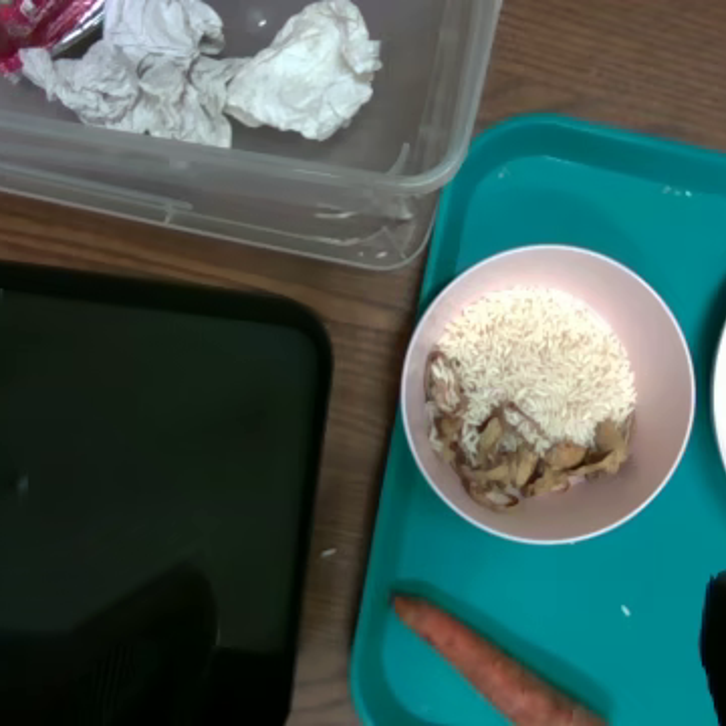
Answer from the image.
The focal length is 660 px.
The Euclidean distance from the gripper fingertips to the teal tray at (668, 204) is 10.6 inches.
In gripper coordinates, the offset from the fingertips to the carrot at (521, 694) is 1.0 inches right, 7.2 inches down and 4.8 inches forward.
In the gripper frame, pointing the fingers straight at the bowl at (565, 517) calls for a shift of 1.7 inches right and 4.3 inches down.
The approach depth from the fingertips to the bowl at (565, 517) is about 5.9 inches.
